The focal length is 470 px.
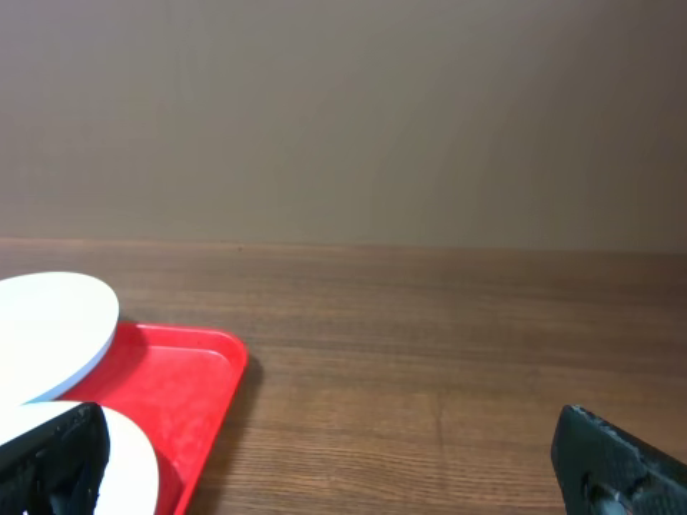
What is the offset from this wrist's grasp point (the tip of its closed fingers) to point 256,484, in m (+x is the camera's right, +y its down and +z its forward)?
(-0.052, 0.110, 0.198)

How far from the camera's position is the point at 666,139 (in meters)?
0.555

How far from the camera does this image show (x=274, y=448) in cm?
31.9

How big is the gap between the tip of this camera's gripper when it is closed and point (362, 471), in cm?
23.5

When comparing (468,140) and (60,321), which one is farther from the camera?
(468,140)

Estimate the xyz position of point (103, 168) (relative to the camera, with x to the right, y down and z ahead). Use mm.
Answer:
(-317, -118, 602)

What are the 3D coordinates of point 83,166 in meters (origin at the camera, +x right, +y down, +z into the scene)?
(-0.344, -0.121, 0.603)

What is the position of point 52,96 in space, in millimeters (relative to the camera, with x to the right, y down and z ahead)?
(-362, -200, 562)

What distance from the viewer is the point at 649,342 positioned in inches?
17.33

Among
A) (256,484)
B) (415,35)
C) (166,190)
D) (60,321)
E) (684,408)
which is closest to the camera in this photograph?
(256,484)

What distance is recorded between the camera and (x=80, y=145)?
0.589 metres

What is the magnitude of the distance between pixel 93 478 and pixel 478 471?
27.5cm

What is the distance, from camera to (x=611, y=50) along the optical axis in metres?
0.514

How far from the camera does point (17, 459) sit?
67 mm

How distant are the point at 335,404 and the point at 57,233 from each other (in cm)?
51.6

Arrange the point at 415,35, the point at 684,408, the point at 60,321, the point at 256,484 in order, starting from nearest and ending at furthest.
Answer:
the point at 256,484 → the point at 684,408 → the point at 60,321 → the point at 415,35

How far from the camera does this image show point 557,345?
0.433 m

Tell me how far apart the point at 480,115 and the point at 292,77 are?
225mm

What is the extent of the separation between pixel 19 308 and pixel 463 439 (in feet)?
1.366

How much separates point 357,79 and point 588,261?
14.50 inches

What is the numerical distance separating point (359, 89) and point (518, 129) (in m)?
0.195

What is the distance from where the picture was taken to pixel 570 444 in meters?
0.090

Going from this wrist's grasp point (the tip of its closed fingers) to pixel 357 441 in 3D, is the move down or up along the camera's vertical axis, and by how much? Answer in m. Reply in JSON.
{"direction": "down", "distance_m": 0.095}

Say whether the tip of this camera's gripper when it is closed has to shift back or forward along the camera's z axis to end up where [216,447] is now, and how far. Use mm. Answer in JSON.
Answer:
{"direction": "forward", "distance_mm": 224}

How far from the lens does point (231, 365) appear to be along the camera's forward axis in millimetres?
392

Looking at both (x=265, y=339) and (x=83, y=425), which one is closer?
(x=83, y=425)

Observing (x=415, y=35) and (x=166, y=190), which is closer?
(x=415, y=35)
